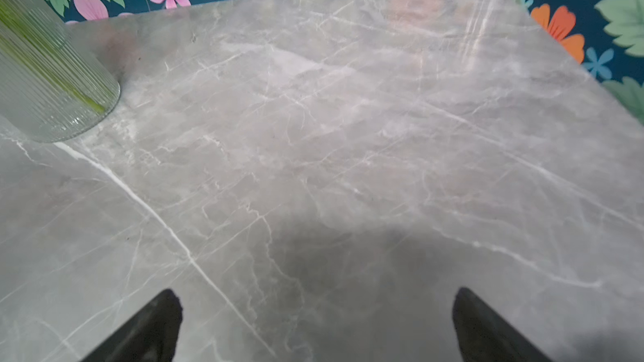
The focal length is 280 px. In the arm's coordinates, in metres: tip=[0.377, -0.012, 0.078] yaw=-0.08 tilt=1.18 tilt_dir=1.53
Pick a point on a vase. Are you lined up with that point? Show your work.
Vase: pixel (6, 31)
Going straight down, the gripper lands at: (322, 339)
Offset right in the picture ≈ -0.221 m
Offset up in the picture ≈ 0.168 m
Picture right, in the arm's axes = (cos(yaw), sin(yaw)) = (cos(-0.08), sin(-0.08)) = (0.997, -0.080)
Picture up, in the arm's axes = (-sin(yaw), cos(yaw)) = (0.080, 0.997)
Move = offset right × picture right + offset up × picture up = -0.221 × (0.997, -0.080) + 0.168 × (0.080, 0.997) = (-0.207, 0.185) m
Target = tip + move = (0.377, -0.012) + (-0.207, 0.185) = (0.170, 0.173) m
Distance to move = √((-0.207)² + 0.185²) = 0.278 m
Lined up (within 0.02 m)? 0.278 ≥ 0.02, so no
